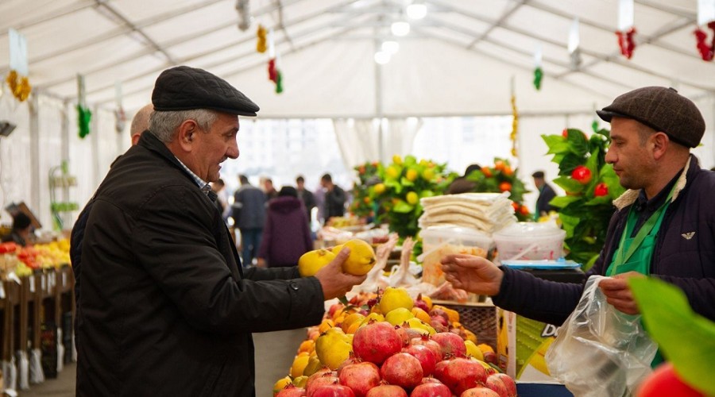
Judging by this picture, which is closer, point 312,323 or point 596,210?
point 312,323

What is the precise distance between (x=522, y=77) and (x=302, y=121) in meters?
5.34

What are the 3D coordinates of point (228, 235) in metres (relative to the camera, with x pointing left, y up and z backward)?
(0.34, -0.10, -1.85)

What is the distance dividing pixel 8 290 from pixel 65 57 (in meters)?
6.04

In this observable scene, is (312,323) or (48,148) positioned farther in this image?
(48,148)

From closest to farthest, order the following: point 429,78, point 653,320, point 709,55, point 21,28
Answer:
point 653,320 → point 709,55 → point 21,28 → point 429,78

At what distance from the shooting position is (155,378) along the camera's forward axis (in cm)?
165

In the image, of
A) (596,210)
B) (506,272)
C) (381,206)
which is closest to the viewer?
(506,272)

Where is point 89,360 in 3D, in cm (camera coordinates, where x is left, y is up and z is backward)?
(66, -40, -174)

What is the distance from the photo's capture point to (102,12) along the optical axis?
947 cm

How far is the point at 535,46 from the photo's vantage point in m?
14.4

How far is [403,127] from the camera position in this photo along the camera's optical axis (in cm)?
1702

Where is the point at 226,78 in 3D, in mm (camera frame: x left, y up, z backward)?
(3005, 2768, -16188)

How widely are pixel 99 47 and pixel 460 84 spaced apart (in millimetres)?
8705

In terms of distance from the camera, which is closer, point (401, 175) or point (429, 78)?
point (401, 175)

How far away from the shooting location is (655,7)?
1012 cm

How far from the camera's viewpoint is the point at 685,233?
6.24 ft

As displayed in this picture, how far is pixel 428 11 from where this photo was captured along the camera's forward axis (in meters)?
14.7

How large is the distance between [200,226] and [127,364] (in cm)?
37

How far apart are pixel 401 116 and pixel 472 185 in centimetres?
1217

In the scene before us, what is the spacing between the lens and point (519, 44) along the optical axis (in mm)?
14586

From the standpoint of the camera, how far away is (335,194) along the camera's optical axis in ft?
44.7

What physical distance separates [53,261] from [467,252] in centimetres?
462
